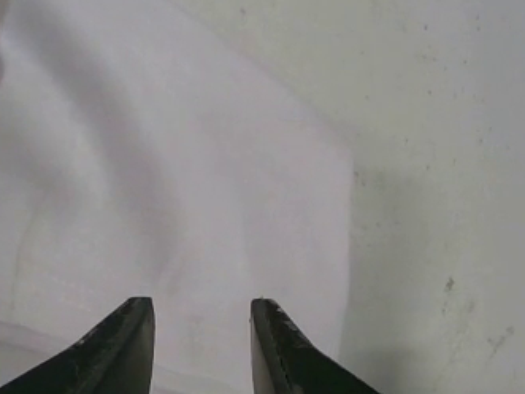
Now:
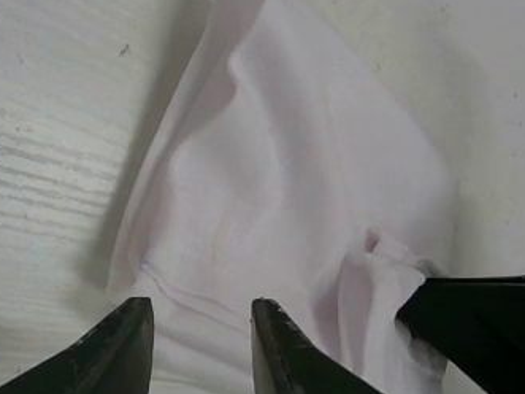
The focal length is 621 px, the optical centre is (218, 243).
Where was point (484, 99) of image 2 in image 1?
[386, 35]
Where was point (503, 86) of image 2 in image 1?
[409, 19]
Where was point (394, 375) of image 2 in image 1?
hidden
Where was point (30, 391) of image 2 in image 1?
on the gripper
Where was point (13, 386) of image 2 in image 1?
on the gripper
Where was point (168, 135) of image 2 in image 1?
out of view
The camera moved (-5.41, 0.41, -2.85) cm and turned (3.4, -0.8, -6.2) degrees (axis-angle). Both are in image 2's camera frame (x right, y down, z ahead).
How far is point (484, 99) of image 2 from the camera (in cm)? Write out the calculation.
In image 1: (386, 35)
Lens distortion: small
With the camera's turn undone = (386, 35) rotated by (-3.4, 0.8, 6.2) degrees = (412, 94)
Disparity in x = 412 − 484 = -72 px
Pixels from centre = 412 − 218 = 194 px
Depth = (focal length × move right − pixels from centre × move ahead) / disparity = (621 × (-5.41) − 194 × (-2.85)) / (-72) = (-3359.61 − (-552.9)) / (-72) = -2806.71 / (-72) = 39.0 cm
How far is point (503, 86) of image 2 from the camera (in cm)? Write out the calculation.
In image 1: (409, 19)
Lens distortion: small
With the camera's turn undone = (409, 19) rotated by (-3.4, 0.8, 6.2) degrees = (436, 81)
Disparity in x = 436 − 503 = -67 px
Pixels from centre = 436 − 218 = 218 px
Depth = (focal length × move right − pixels from centre × move ahead) / disparity = (621 × (-5.41) − 218 × (-2.85)) / (-67) = (-3359.61 − (-621.3)) / (-67) = -2738.31 / (-67) = 40.9 cm
